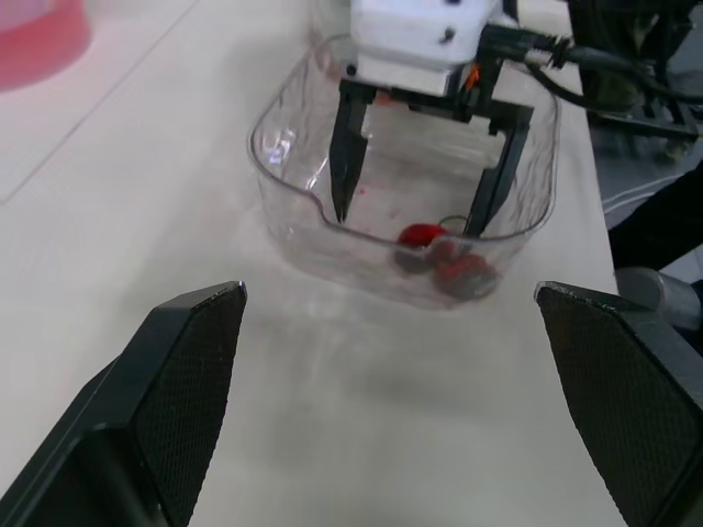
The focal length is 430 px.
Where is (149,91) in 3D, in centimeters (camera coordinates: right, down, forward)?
(-16.9, -14.4, 35.3)

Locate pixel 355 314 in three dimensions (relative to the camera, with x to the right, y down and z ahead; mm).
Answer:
(0, 27, 240)

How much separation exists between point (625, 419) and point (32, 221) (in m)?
0.322

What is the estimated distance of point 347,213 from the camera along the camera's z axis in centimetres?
28.2

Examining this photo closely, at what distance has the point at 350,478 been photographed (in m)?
0.189

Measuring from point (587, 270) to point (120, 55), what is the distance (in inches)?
16.56

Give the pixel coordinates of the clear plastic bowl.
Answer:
(283, 217)

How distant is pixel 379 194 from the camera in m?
0.294

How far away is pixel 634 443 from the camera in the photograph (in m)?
0.068

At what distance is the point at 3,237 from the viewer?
0.260 metres

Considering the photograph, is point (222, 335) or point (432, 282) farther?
point (432, 282)

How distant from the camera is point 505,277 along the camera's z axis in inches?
10.20

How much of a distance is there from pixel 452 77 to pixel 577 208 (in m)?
0.190

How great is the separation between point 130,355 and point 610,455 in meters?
0.080

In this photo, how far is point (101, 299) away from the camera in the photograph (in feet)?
0.780

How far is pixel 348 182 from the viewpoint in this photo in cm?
26.1

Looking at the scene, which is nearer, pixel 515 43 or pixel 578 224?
pixel 515 43
